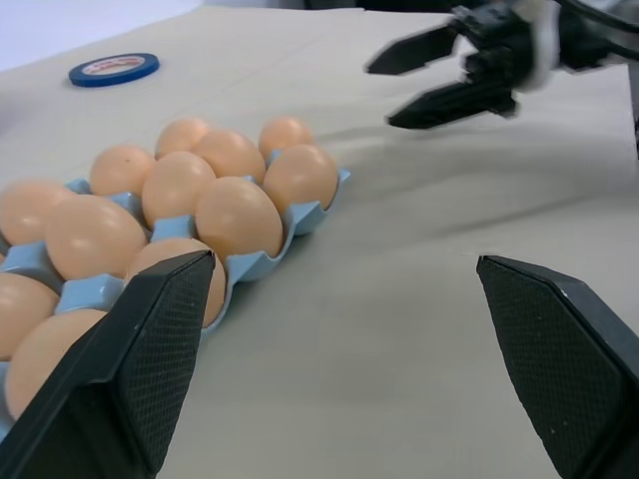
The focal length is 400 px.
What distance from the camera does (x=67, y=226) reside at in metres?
0.172

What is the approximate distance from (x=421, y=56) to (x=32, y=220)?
28.9 centimetres

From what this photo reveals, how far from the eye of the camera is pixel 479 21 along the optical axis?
9.84 inches

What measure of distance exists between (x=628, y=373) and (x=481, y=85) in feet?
0.806

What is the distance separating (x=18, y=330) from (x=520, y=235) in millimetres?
251

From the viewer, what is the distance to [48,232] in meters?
0.174

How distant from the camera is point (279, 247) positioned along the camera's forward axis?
201 mm

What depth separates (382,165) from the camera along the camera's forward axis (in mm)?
291

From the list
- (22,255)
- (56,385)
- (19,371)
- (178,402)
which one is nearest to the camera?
(56,385)

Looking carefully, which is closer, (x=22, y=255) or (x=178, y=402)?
(x=178, y=402)

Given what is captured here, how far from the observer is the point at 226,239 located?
182 millimetres

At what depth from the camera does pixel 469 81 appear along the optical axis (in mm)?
263

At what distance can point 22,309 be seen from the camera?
15.1 cm

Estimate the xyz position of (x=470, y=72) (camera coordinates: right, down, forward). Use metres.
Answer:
(0.105, -0.115, 0.265)

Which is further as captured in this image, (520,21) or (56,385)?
(520,21)

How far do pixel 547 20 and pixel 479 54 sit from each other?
0.041m

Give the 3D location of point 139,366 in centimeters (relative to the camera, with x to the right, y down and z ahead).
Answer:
(-2.8, 2.0, 6.2)

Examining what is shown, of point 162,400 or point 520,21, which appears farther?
point 520,21

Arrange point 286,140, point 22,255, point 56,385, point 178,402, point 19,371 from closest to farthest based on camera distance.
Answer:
point 56,385, point 178,402, point 19,371, point 22,255, point 286,140

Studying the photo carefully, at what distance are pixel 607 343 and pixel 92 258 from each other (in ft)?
0.594

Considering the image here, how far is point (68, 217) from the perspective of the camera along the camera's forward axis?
17.4cm

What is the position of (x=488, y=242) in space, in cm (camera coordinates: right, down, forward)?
(9.9, 0.1, 22.6)

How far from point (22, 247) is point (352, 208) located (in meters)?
0.181
